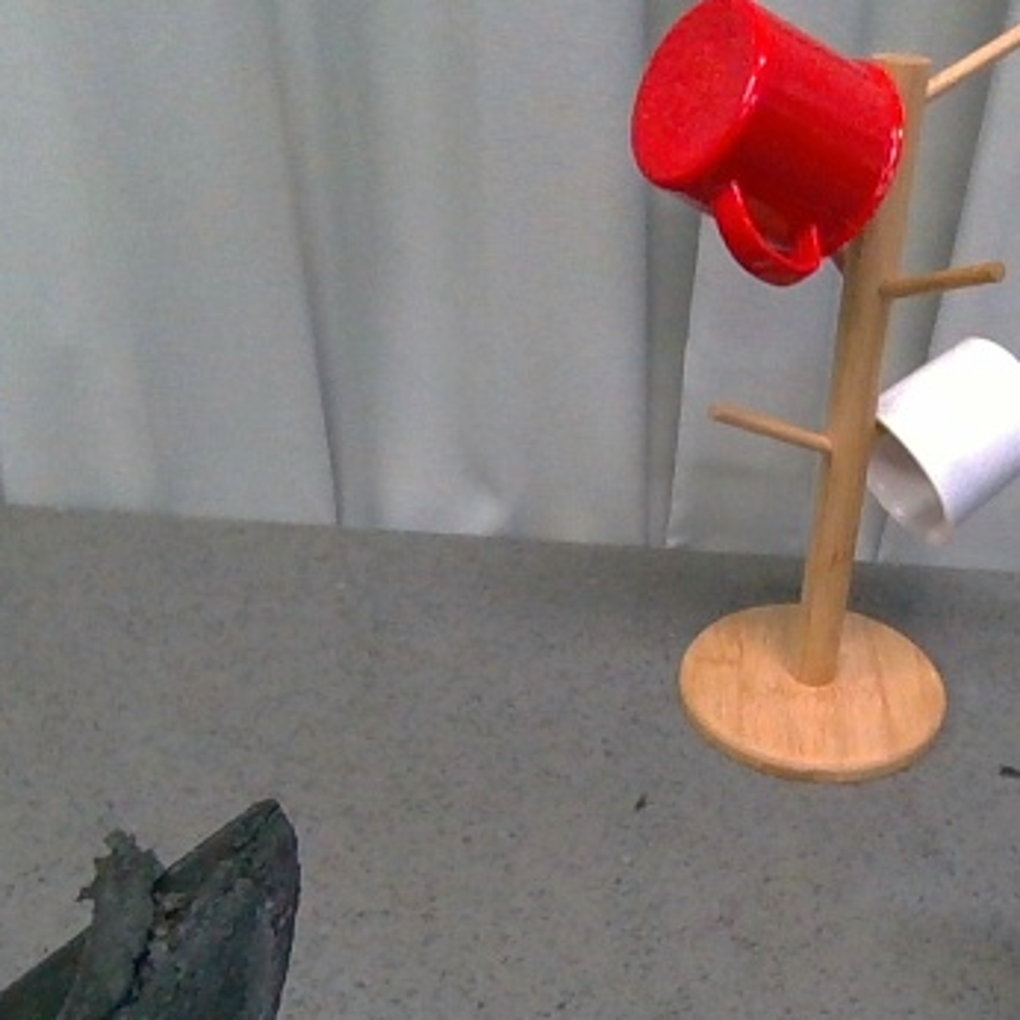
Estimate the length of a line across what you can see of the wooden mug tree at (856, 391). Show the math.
Actual size: about 29.5 cm
Endpoints: (791, 776), (913, 58)
Size in the image = sqrt((913 - 791)^2 + (776 - 58)^2) = 728 px
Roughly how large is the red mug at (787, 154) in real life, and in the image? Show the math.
Actual size: about 9.2 cm
Endpoints: (643, 79), (878, 202)
Size in the image = sqrt((878 - 643)^2 + (202 - 79)^2) = 265 px
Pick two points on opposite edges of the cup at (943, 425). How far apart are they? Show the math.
Actual size: about 6.3 cm
Endpoints: (902, 381), (1000, 487)
Size in the image = sqrt((1000 - 902)^2 + (487 - 381)^2) = 144 px
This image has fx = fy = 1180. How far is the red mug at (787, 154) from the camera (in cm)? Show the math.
Depth = focal length * actual size / size in the image = 1180 * 9.2 / 265 = 41.0 cm
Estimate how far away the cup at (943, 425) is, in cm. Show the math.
Depth = focal length * actual size / size in the image = 1180 * 6.3 / 144 = 51.6 cm
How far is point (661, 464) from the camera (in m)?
0.683
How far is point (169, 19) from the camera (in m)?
0.560
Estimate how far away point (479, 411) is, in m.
0.666
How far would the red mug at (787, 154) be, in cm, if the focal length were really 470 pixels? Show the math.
Depth = focal length * actual size / size in the image = 470 * 9.2 / 265 = 16.3 cm
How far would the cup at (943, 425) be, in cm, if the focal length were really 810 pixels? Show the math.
Depth = focal length * actual size / size in the image = 810 * 6.3 / 144 = 35.4 cm
